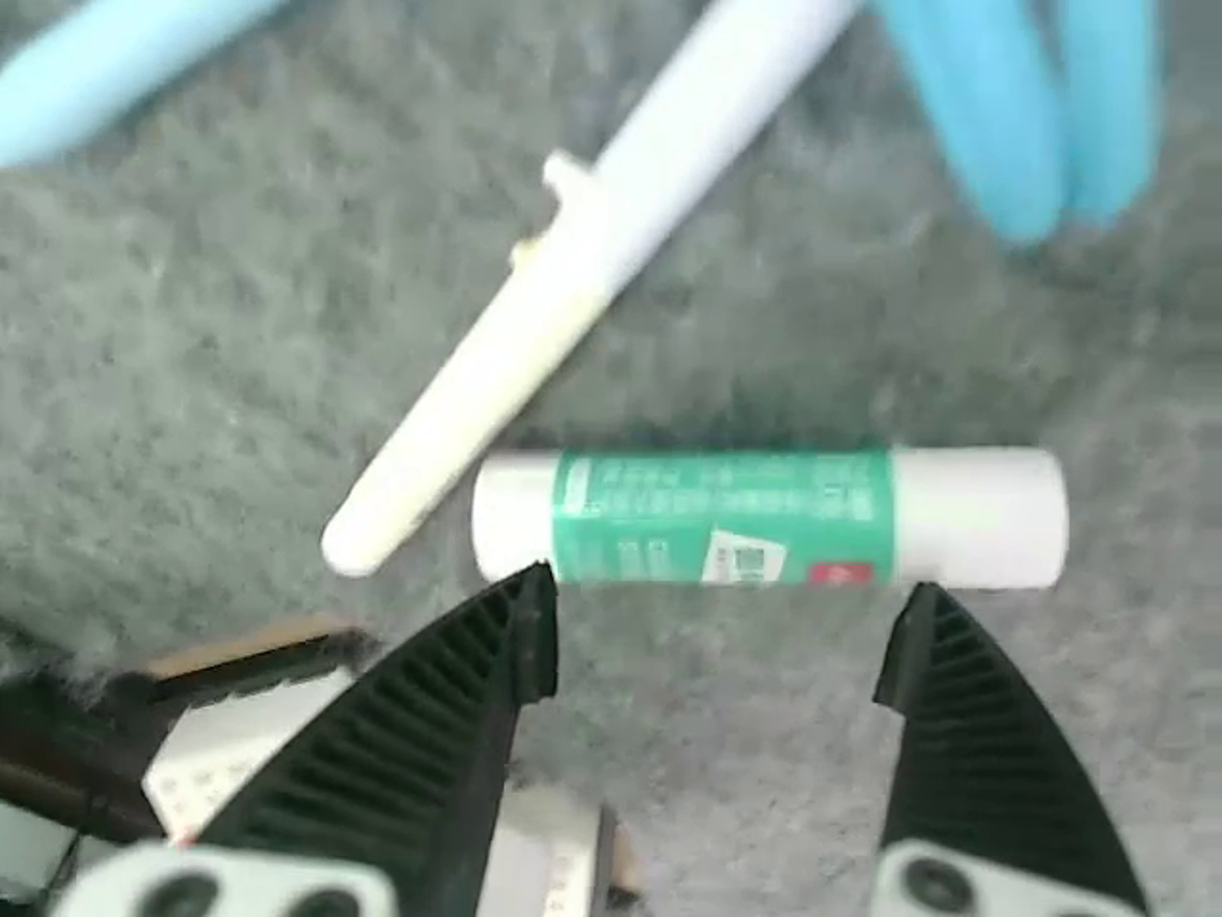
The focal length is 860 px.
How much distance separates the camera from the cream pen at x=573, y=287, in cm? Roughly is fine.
12 cm from the camera.
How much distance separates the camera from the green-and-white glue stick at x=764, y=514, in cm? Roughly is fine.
14 cm from the camera.
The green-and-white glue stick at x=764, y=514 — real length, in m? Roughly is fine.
Approximately 0.09 m.
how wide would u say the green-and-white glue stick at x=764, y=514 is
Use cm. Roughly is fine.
It measures about 2 cm.
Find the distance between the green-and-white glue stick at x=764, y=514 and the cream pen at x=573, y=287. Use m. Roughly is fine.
About 0.05 m apart.
